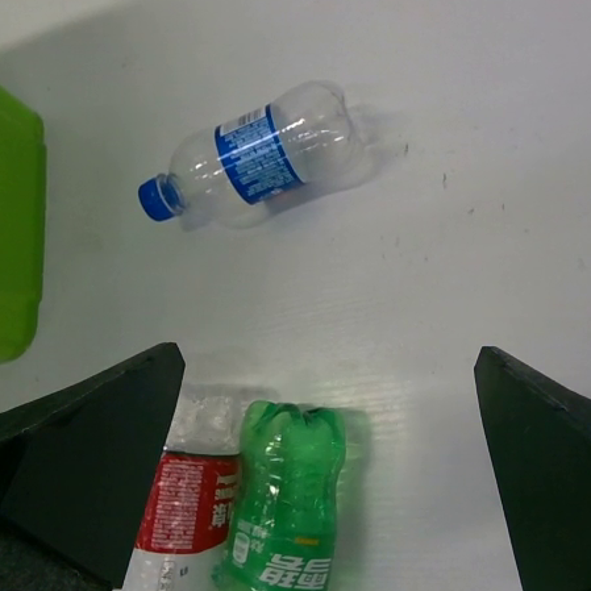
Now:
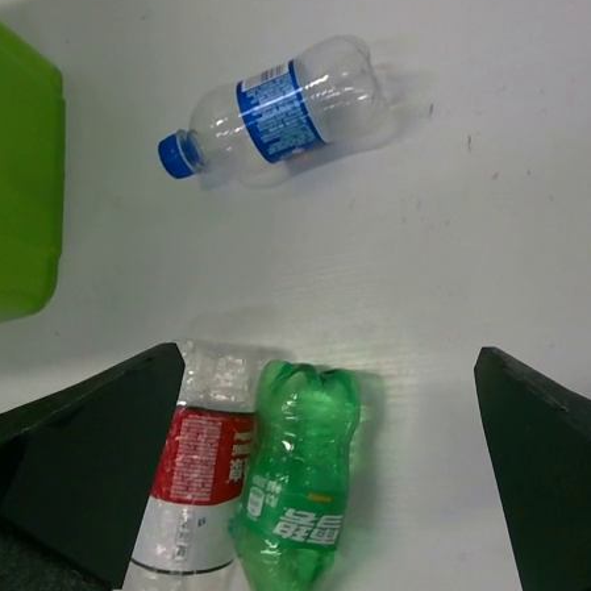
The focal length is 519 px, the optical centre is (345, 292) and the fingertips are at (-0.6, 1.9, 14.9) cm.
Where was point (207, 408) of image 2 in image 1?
[188, 452]
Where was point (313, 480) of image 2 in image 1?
[299, 523]
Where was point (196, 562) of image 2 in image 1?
out of view
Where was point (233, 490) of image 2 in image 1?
[217, 536]
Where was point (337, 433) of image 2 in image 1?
[323, 473]
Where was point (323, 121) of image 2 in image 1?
[300, 163]
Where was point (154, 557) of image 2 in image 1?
out of view
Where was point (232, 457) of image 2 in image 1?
[215, 502]
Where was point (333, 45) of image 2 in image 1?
[308, 89]
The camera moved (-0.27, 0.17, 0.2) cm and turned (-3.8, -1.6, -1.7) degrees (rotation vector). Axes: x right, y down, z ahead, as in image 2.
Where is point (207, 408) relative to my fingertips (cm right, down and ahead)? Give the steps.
Same point in image 1: (188, 452)
Lens distortion: small
Without the rotation = (188, 452) rotated by (3.8, 1.6, 1.7) degrees = (202, 410)
Disparity in x = 202 - 207 = -5 px, too small to triangulate
Depth by eye ≈ 30.0 cm
Right of the camera ≈ -8.1 cm
Down from the camera ≈ 6.8 cm
From the fingertips = (right, down, depth) - fingertips = (-8.1, 6.8, 30.0) - (-0.6, 1.9, 14.9) = (-7.5, 4.9, 15.1) cm
Between the fingers? no
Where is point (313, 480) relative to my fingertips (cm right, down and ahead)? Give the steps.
Same point in image 1: (299, 523)
Lens distortion: small
Without the rotation = (299, 523) rotated by (3.8, 1.6, 1.7) degrees = (308, 481)
Disparity in x = 308 - 313 = -5 px, too small to triangulate
Depth by eye ≈ 27.2 cm
Right of the camera = (x - centre x) * depth / focal length = (313 - 345) * 27.2 / 519 = -1.7 cm
Down from the camera = (y - centre y) * depth / focal length = (480 - 292) * 27.2 / 519 = 9.9 cm
From the fingertips = (right, down, depth) - fingertips = (-1.7, 9.9, 27.2) - (-0.6, 1.9, 14.9) = (-1.1, 8.0, 12.3) cm
Between the fingers? no
